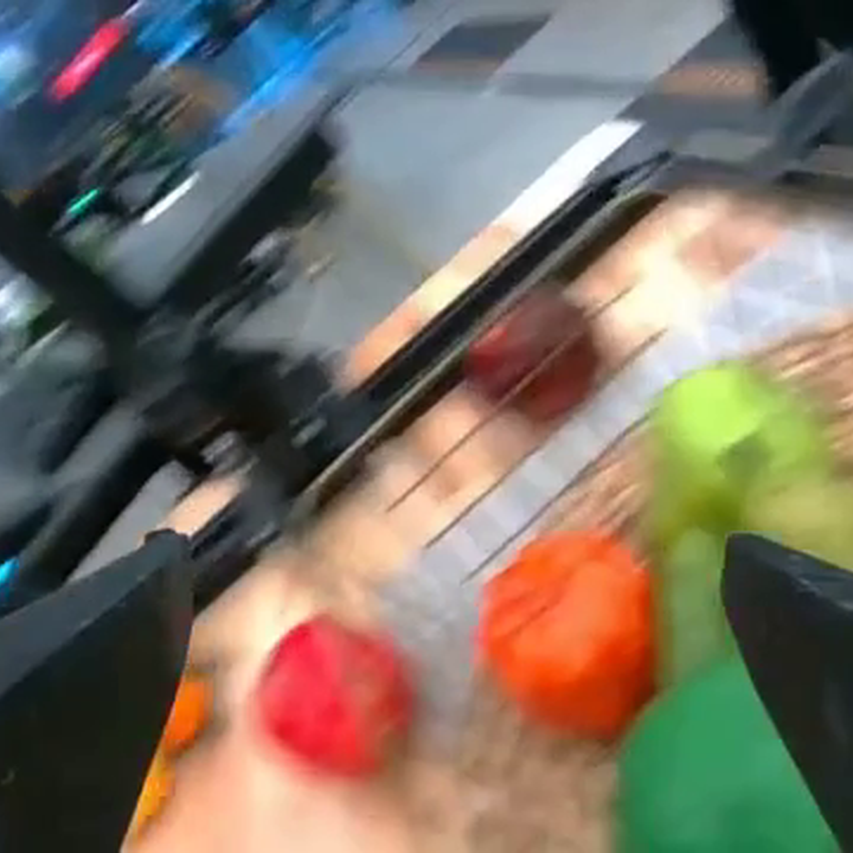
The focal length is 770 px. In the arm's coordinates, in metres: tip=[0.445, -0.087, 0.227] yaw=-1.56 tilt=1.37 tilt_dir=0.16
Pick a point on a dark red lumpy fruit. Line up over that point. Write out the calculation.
Dark red lumpy fruit: at (536, 358)
Where the gripper would land: below the image
Offset right in the image ≈ -0.030 m
Offset up in the image ≈ 0.317 m
Image right, in the arm's axes = (cos(yaw), sin(yaw)) = (cos(-1.56), sin(-1.56)) = (0.011, -1.000)
Image up, in the arm's axes = (-sin(yaw), cos(yaw)) = (1.000, 0.011)
Move = offset right × image right + offset up × image up = -0.030 × (0.011, -1.000) + 0.317 × (1.000, 0.011) = (0.317, 0.033) m
Goal = tip + move = (0.445, -0.087) + (0.317, 0.033) = (0.762, -0.054) m
Length of the move = √(0.317² + 0.033²) = 0.319 m
Lined up before moving (within 0.02 m)? 0.319 ≥ 0.02, so no
